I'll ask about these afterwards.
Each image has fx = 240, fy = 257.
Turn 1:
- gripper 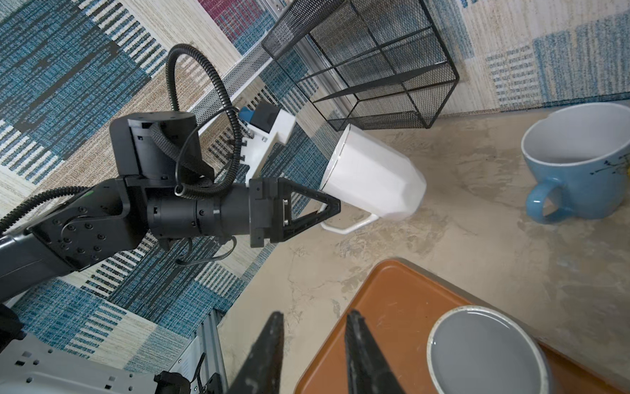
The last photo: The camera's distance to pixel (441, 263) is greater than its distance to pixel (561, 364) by one hundred thirty-five millimetres.
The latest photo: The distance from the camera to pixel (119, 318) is six hundred thirty-four millimetres.
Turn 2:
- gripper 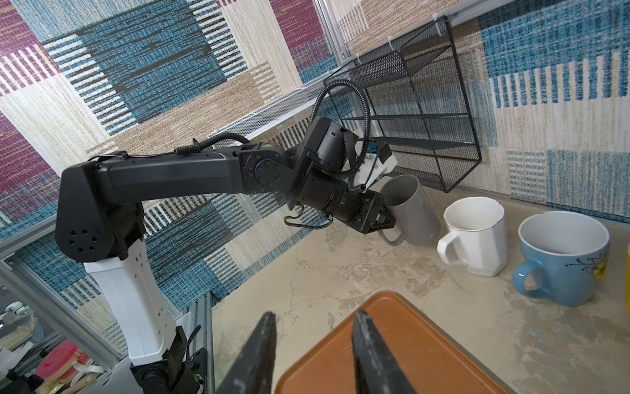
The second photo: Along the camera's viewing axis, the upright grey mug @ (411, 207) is four hundred twenty-eight millimetres out.
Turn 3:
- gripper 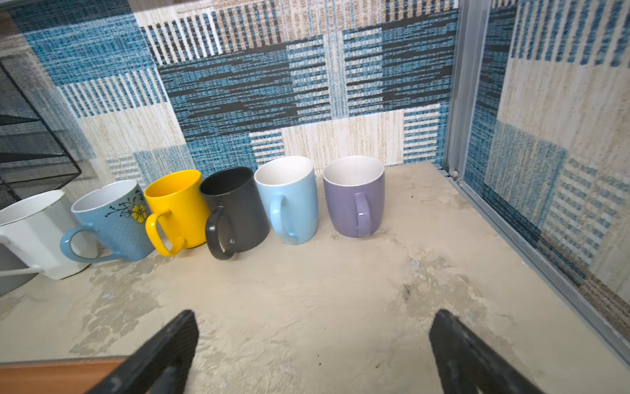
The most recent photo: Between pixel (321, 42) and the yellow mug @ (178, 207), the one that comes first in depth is the yellow mug @ (178, 207).
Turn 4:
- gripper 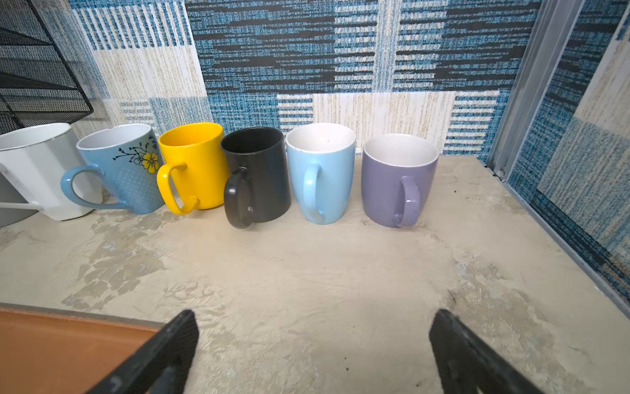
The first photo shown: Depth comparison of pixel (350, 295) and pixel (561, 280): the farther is pixel (350, 295).
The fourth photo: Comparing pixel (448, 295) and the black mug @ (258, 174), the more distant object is the black mug @ (258, 174).
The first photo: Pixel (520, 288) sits two hundred eighty-four millimetres from the camera.
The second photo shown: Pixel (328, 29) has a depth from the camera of seven hundred fifty millimetres.
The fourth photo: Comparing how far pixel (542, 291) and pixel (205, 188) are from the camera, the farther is pixel (205, 188).
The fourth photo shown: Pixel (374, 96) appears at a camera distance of four hundred thirty-eight millimetres.
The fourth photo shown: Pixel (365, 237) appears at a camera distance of two hundred ninety-six millimetres.
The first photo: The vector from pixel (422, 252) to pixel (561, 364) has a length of one hundred eighty-six millimetres.
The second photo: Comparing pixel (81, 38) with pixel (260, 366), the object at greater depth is pixel (81, 38).
